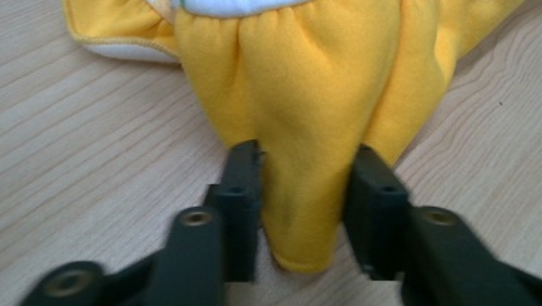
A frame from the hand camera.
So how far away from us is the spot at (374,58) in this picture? 7.8 centimeters
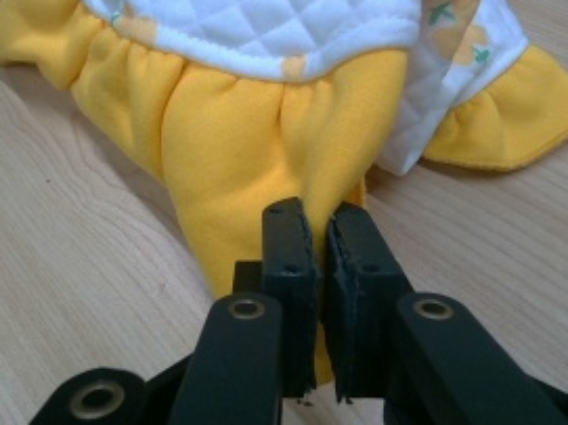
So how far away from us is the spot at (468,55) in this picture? 14.9 centimeters
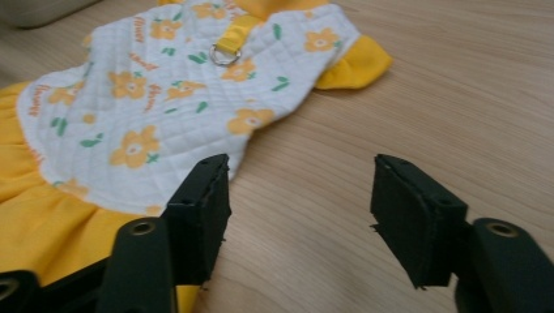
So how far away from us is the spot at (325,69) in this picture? 20.5 centimeters
